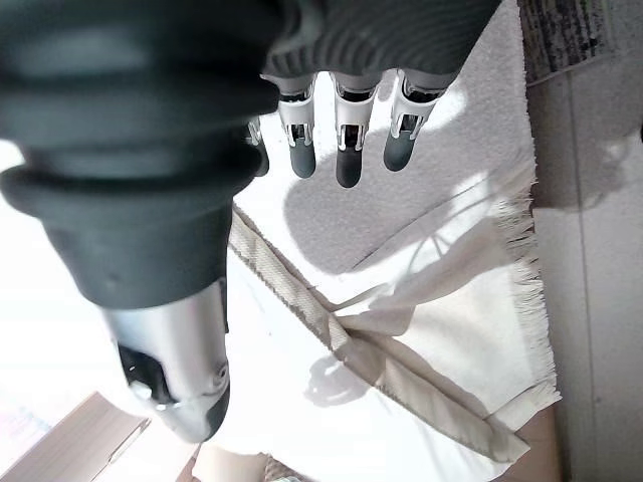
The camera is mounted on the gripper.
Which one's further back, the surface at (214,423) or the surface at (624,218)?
The surface at (624,218)
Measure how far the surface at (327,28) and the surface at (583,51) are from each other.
59.7 cm
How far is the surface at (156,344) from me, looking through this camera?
6.3 cm
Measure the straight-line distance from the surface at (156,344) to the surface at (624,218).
74.9 cm
